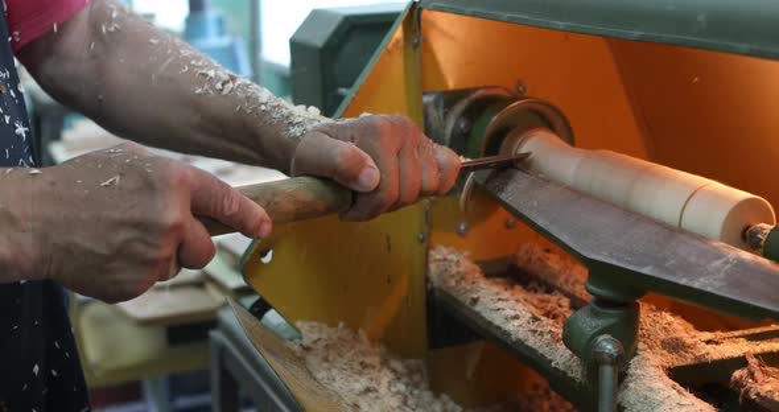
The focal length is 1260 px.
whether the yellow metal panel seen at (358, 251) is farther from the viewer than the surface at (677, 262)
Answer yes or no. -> Yes
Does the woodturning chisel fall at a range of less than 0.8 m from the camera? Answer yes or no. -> No
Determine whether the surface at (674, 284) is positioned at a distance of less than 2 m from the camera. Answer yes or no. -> Yes
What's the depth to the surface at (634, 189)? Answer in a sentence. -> It's roughly 1.218 m from the lens.
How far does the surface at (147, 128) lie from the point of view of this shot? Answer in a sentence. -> Its depth is about 1.368 m.
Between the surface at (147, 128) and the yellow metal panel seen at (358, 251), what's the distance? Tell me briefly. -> Around 0.267 m.
